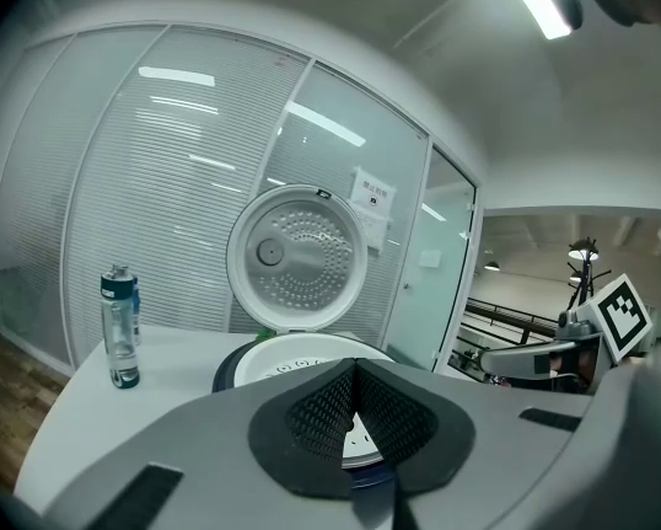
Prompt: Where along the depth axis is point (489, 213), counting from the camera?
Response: Roughly 1.65 m

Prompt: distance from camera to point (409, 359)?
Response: Roughly 2.02 m

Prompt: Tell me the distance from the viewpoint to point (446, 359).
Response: Roughly 1.71 m

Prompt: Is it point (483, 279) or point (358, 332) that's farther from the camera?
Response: Point (483, 279)

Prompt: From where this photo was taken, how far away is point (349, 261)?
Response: Roughly 0.39 m

